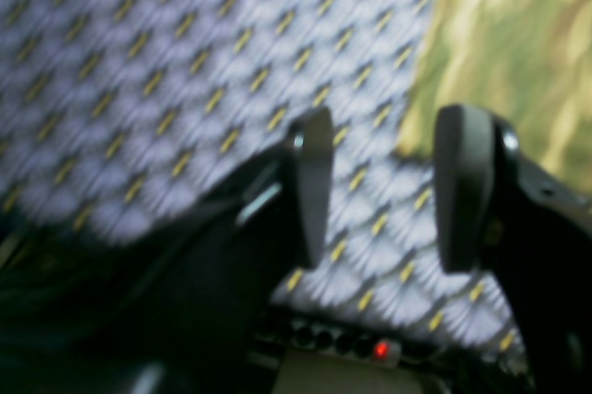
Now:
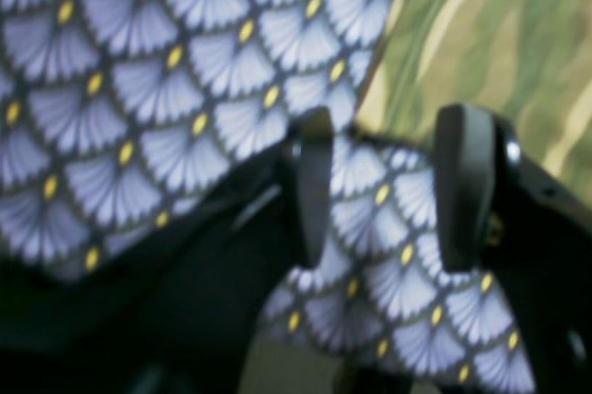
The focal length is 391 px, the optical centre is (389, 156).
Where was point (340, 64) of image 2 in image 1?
[385, 110]
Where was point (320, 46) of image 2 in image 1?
[368, 99]
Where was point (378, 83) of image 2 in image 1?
[412, 116]
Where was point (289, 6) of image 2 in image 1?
[348, 74]
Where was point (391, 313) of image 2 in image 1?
[439, 284]
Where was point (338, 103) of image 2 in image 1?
[385, 134]
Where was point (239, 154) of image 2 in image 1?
hidden
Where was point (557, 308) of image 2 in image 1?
on the gripper
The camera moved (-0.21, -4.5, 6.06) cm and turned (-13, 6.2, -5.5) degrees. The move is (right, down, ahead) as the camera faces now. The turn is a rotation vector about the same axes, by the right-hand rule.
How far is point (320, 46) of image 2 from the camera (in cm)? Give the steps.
Same point in image 1: (368, 99)
Lens distortion: small
With the camera's turn undone = (368, 99) rotated by (13, -6.2, 5.5) degrees = (333, -2)
Disparity in y = -2 − 46 = -48 px
Pixels from centre = -2 − 156 = -158 px
Depth = (focal length × move down − pixels from centre × move ahead) / disparity = (391 × (-4.5) − (-158) × 6.06) / (-48) = (-1759.5 − (-957.48)) / (-48) = -802.02 / (-48) = 16.7 cm
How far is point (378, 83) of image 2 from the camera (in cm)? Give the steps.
Same point in image 1: (412, 116)
Lens distortion: small
With the camera's turn undone = (412, 116) rotated by (13, -6.2, 5.5) degrees = (378, 23)
Disparity in y = 23 − 83 = -60 px
Pixels from centre = 23 − 156 = -133 px
Depth = (focal length × move down − pixels from centre × move ahead) / disparity = (391 × (-4.5) − (-133) × 6.06) / (-60) = (-1759.5 − (-805.98)) / (-60) = -953.52 / (-60) = 15.9 cm
